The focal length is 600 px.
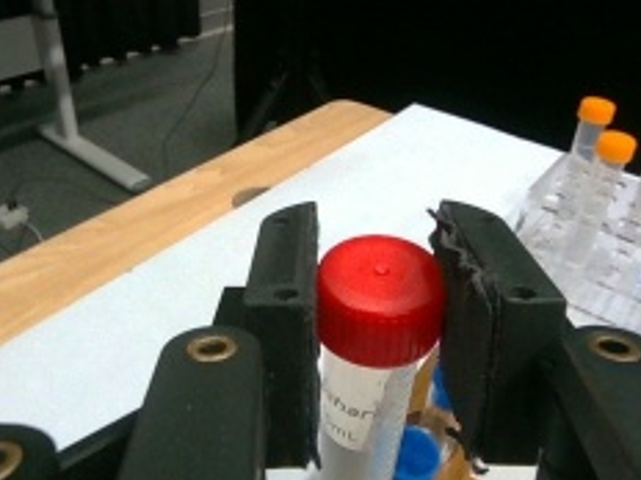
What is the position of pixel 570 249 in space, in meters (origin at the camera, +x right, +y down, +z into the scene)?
(0.162, 0.006, 0.388)

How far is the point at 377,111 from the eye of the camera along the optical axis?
0.699 meters

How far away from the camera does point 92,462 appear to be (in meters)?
0.065

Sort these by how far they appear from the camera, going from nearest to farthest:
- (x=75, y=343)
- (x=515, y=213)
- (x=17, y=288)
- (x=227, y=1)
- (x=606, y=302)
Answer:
1. (x=75, y=343)
2. (x=606, y=302)
3. (x=17, y=288)
4. (x=515, y=213)
5. (x=227, y=1)

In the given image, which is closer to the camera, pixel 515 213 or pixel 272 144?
pixel 515 213

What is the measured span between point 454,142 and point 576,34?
22.13 inches

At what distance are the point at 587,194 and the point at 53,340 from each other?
0.334 metres

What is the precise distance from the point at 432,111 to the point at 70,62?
1.950 m

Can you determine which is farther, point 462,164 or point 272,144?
point 272,144

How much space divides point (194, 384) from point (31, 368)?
1.032 ft

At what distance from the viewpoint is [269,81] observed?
1.596 m

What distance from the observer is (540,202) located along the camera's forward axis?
0.384 metres

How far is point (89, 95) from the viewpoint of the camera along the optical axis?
215.7 centimetres

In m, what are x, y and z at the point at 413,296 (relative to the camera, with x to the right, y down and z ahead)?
(0.014, 0.009, 0.091)

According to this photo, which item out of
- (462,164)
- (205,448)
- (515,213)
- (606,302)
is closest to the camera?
(205,448)

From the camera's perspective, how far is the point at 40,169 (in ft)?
5.595

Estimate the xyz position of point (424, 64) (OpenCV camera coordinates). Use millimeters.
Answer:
(222, -375, 1280)

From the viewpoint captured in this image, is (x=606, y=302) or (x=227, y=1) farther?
(x=227, y=1)

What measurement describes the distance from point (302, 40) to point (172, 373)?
1528 millimetres

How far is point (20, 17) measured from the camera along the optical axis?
5.191 ft

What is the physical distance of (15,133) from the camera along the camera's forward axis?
6.128ft

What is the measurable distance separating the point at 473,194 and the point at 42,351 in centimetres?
36.0

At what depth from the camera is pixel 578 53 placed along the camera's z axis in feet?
3.341
